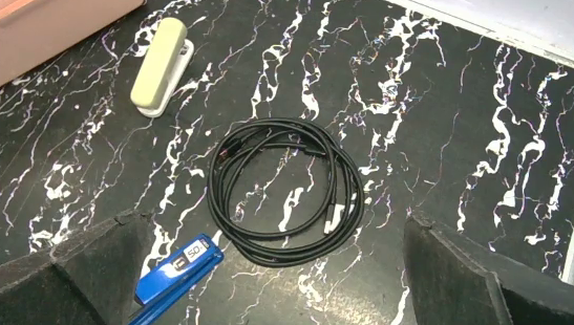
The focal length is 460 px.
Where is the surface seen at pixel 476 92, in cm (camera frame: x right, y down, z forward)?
(22.6, -8.3, 53.6)

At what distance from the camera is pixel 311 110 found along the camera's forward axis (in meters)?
0.526

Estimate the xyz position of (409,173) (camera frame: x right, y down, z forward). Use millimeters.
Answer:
(136, 12, 500)

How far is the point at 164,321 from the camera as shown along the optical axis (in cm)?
44.5

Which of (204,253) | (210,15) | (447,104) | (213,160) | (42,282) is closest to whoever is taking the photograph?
(42,282)

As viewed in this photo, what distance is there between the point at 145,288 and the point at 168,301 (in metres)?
0.046

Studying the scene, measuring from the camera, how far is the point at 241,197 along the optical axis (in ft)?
1.606

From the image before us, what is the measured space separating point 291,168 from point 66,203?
0.242m

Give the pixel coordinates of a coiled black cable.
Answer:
(281, 252)

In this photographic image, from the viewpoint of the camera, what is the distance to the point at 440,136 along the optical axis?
1.693ft

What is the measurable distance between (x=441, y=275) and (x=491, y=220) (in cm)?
41.6

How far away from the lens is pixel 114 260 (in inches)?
4.91

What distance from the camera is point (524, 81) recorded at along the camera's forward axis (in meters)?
0.542

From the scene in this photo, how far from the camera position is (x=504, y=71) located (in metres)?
0.546

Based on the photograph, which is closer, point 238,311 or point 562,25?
point 238,311

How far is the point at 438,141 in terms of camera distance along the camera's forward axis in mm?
514

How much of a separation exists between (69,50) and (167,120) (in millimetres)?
155

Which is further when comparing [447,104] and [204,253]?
[447,104]
